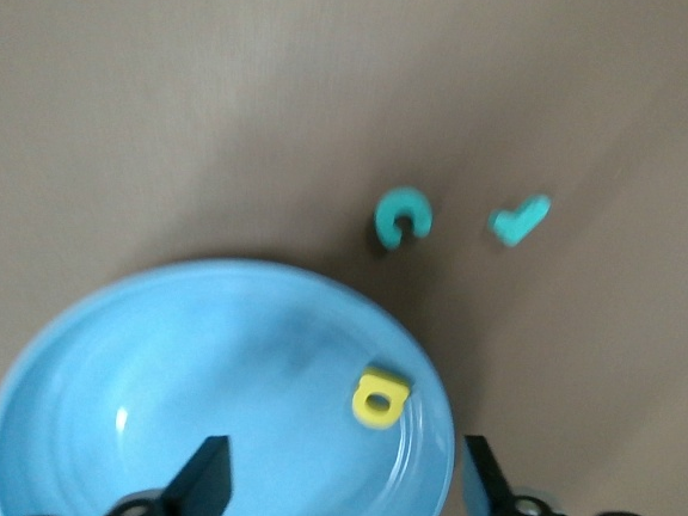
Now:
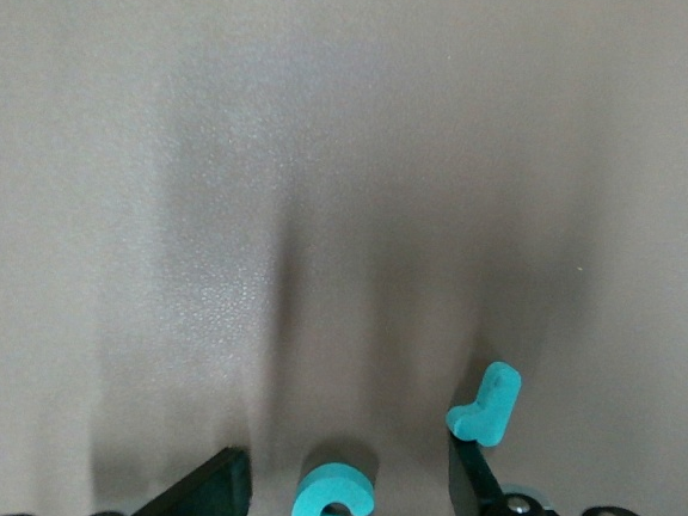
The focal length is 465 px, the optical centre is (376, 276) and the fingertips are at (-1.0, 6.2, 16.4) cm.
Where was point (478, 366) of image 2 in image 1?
[526, 191]
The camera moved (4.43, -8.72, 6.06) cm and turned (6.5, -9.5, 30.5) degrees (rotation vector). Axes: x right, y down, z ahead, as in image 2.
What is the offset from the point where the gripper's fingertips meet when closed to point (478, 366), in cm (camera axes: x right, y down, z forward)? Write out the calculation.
Same point in image 1: (526, 191)
Lens distortion: small
Corrected for the turn = (526, 191) rotated by (-6.5, 9.5, -30.5) degrees = (554, 152)
Parallax in y = 152 − 366 = -214 px
Pixels from centre = 152 − 276 = -124 px
Depth = (focal length × move down − pixels from centre × move ahead) ÷ parallax = (465 × (-8.72) − (-124) × 6.06) ÷ (-214) = (-4054.8 − (-751.44)) ÷ (-214) = -3303.36 ÷ (-214) = 15.4 cm
Right of the camera = (x − centre x) × depth ÷ focal length = (478 − 376) × 15.4 ÷ 465 = 3.4 cm
Down from the camera = (y − centre y) × depth ÷ focal length = (366 − 276) × 15.4 ÷ 465 = 3.0 cm
From the fingertips = (right, down, depth) − fingertips = (3.4, 3.0, 15.4) − (-1.0, 6.2, 16.4) = (4.4, -3.2, -1.0) cm
Would the fingertips close on that exact spot? no
